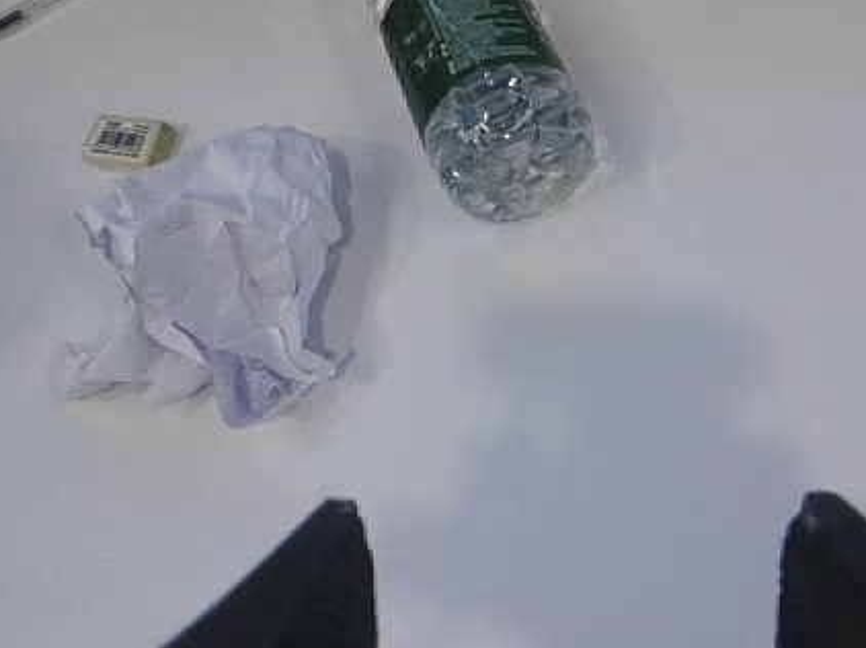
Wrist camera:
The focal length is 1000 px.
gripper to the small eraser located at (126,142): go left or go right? Looks like left.
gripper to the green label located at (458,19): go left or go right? Looks like left.
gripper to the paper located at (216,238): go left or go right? Looks like left.
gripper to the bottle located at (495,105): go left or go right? Looks like left.
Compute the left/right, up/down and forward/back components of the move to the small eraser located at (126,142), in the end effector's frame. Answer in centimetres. It's 18.1 centimetres left, 3.7 centimetres down and 32.5 centimetres forward.
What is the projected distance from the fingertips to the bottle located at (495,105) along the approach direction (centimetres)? Still 24.2 centimetres.
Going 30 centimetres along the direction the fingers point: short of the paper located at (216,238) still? no
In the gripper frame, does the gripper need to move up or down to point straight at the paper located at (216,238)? To aim directly at the paper located at (216,238), the end effector must shift, in its own frame, down.
